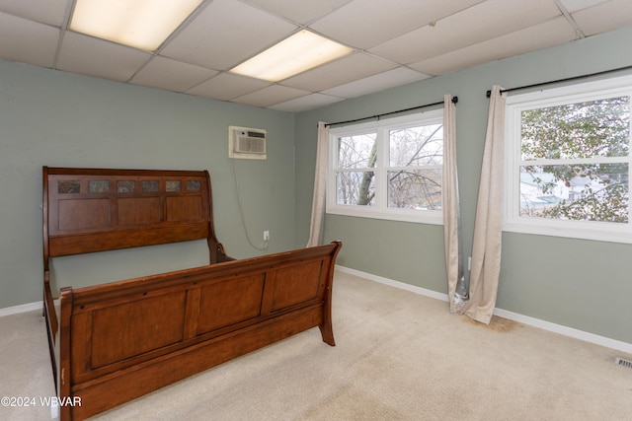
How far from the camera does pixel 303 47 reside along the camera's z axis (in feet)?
9.29

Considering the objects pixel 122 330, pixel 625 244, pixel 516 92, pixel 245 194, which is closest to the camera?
pixel 122 330

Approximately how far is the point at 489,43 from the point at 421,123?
3.89 ft

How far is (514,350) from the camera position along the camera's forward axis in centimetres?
255

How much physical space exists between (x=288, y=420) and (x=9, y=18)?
10.5 ft

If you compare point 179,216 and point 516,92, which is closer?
point 516,92

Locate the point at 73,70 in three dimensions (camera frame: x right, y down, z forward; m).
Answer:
(-2.45, -1.42, 3.32)

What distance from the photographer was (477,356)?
2.46 meters

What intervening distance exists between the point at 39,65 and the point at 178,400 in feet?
11.2

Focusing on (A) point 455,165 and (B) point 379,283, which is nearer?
(A) point 455,165

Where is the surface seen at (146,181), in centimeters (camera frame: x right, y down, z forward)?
(-194, -33, 375)

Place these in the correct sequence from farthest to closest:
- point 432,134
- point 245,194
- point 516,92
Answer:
point 245,194
point 432,134
point 516,92

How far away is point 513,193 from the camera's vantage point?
10.2ft

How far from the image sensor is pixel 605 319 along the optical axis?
261 centimetres

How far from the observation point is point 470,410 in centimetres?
188

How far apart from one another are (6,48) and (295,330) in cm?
339

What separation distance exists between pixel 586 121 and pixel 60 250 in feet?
16.0

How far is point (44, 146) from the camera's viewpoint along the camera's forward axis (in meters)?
3.32

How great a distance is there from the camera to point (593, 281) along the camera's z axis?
2.67 meters

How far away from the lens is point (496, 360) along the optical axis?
2.41m

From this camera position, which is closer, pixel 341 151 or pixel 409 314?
pixel 409 314

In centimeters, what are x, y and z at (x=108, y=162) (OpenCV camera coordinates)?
(-233, -54, 367)

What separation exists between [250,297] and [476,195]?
2.48 meters
